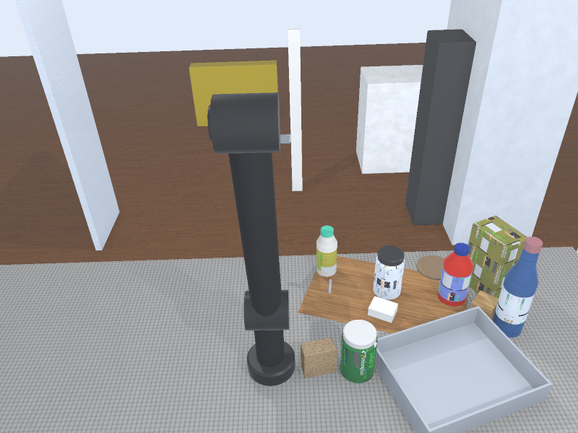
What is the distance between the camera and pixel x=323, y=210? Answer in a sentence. The distance between the lens and pixel x=323, y=210 is 276.3 centimetres.
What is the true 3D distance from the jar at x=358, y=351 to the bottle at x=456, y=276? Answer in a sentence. As the crow flies, the jar at x=358, y=351 to the bottle at x=456, y=276 is 30.5 centimetres.
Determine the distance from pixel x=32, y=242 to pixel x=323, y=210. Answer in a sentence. The real-world distance between pixel x=32, y=242 and pixel x=323, y=210 is approximately 153.9 centimetres.
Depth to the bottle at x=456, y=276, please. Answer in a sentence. The bottle at x=456, y=276 appears at a camera distance of 106.8 centimetres.
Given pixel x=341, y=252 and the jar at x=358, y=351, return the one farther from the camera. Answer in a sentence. For pixel x=341, y=252 versus the jar at x=358, y=351, the deeper object is pixel x=341, y=252.
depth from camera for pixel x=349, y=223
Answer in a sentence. The z-distance from the camera to pixel x=349, y=223 is 265.7 centimetres.
